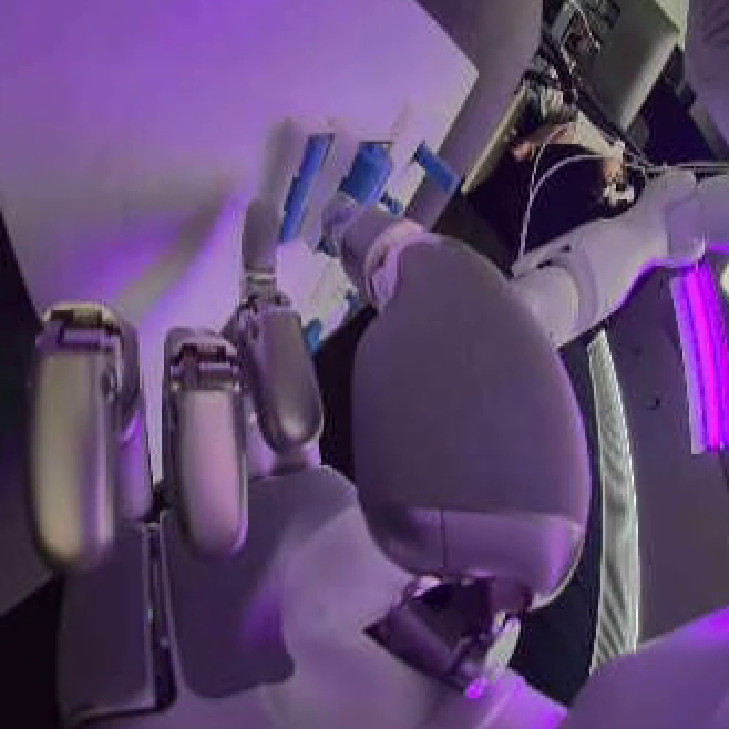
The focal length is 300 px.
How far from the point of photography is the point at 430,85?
0.189 meters

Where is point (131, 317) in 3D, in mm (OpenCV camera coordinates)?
(-101, -13, 104)

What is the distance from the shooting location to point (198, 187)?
9.2 cm

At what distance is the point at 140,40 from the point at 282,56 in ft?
0.181

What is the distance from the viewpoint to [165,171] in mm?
75

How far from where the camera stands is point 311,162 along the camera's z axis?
0.387 feet

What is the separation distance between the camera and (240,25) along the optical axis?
6.1 centimetres

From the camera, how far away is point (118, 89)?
0.149 ft

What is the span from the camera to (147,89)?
5.2 cm

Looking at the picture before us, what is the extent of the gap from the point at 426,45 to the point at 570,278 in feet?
1.013

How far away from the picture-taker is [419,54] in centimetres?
14.9

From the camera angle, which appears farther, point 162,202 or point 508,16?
point 508,16

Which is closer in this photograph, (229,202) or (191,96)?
(191,96)

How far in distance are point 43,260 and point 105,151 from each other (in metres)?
0.035

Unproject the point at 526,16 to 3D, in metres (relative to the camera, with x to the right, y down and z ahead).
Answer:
(0.250, -0.363, 0.267)

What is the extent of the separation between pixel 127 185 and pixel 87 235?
20 millimetres

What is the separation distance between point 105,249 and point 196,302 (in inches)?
2.59

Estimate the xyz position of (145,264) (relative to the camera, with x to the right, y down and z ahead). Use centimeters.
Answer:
(-8.6, -2.9, 9.4)

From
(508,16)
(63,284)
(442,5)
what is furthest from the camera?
(508,16)

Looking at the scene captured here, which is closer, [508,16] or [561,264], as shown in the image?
[508,16]

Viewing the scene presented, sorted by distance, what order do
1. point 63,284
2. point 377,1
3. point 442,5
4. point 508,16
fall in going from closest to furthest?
point 63,284, point 377,1, point 442,5, point 508,16

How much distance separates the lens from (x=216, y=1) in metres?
0.049

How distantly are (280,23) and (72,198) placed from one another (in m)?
0.084
